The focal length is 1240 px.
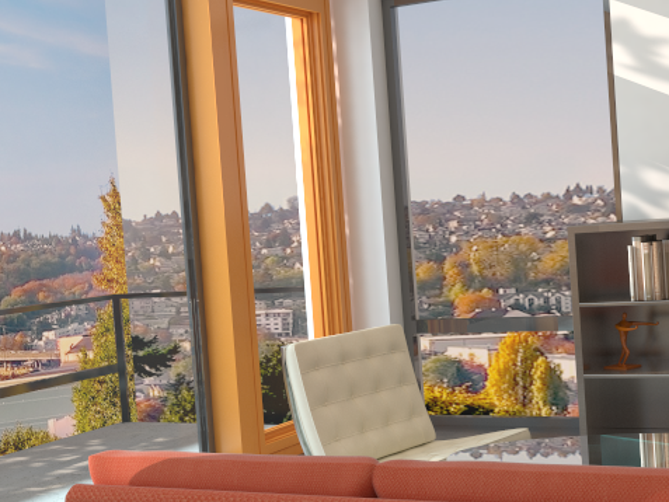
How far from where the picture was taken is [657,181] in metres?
6.69

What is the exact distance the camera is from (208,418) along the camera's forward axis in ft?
21.0

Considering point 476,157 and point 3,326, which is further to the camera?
point 476,157

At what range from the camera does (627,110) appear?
22.1 ft

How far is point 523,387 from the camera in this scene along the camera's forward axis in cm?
721

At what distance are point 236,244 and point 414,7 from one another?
199 cm

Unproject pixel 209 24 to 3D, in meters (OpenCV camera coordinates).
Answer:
(-0.63, -1.14, 6.31)

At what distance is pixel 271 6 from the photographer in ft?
22.8

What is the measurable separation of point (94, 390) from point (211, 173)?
1.31m

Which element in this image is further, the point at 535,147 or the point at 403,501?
the point at 535,147

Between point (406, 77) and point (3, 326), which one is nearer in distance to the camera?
point (3, 326)

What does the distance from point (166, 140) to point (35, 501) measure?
192 centimetres

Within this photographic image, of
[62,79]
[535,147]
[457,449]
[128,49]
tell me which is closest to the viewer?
[457,449]

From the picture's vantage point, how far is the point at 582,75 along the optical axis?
6935mm

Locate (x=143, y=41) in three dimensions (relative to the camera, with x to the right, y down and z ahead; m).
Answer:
(-0.93, -1.03, 6.15)

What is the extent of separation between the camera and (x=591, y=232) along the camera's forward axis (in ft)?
20.3

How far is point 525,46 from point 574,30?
0.30m

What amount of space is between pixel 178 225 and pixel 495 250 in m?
1.97

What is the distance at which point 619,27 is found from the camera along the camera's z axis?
674 centimetres

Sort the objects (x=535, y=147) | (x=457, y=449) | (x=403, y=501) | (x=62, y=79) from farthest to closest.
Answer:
(x=535, y=147) → (x=62, y=79) → (x=457, y=449) → (x=403, y=501)

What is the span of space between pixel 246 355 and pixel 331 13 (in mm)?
2289

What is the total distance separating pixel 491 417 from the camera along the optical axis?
24.0ft

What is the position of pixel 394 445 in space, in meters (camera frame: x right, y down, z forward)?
(0.24, 0.76, 4.87)
